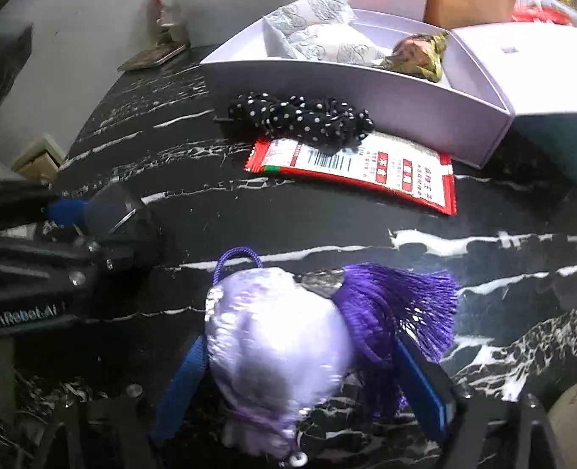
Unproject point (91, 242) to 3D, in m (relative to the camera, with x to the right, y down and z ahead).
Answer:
(-0.088, 0.001, 0.092)

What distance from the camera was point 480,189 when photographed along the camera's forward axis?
15.3 centimetres

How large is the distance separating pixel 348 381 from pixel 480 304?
0.289ft

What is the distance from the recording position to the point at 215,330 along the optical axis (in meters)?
0.088

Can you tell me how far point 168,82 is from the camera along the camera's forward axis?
0.876 feet

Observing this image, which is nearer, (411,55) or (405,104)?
(405,104)

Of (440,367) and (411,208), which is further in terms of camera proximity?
(411,208)

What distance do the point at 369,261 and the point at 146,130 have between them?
0.770 ft

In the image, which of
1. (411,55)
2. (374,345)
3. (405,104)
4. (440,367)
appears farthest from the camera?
(411,55)

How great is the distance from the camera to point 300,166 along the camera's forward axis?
0.157 m

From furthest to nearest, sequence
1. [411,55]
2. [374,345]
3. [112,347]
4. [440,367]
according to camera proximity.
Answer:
1. [411,55]
2. [112,347]
3. [374,345]
4. [440,367]

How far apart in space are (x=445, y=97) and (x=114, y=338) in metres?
0.253

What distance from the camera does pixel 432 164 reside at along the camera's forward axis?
0.158 meters

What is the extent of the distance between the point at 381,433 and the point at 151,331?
132 mm

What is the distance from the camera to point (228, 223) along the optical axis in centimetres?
15.2

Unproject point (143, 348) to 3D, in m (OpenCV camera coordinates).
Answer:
(-0.082, 0.061, 0.118)

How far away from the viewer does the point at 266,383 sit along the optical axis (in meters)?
0.077

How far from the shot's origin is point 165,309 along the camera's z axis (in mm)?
129

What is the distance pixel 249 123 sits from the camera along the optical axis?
171 mm

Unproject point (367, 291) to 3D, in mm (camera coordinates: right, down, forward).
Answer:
(33, 24, 104)

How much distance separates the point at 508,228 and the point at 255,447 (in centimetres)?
20.2

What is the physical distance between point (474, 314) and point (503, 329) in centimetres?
2.6
